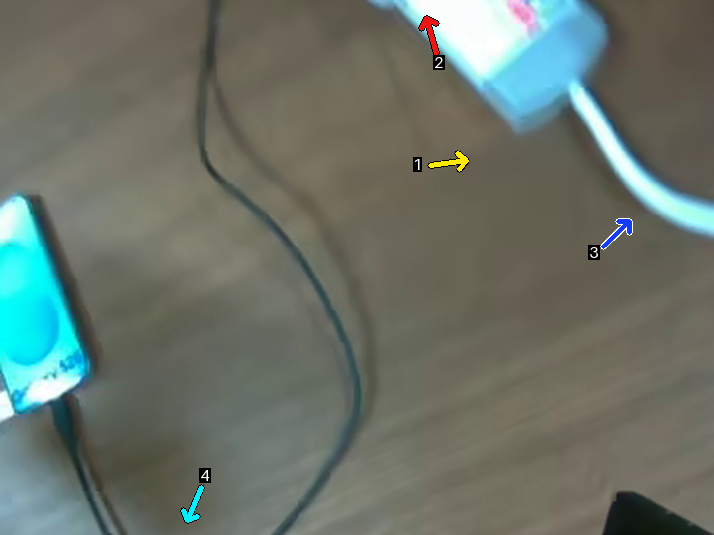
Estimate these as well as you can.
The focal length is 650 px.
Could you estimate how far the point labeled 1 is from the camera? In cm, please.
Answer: The depth is 37.9 cm.
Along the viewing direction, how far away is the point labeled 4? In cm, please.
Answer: Somewhere near 37.6 cm.
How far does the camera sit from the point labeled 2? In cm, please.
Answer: Its depth is about 37.8 cm.
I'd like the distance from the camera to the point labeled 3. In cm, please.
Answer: Close to 35.1 cm.
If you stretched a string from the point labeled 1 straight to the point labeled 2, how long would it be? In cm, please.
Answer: About 8.4 cm.
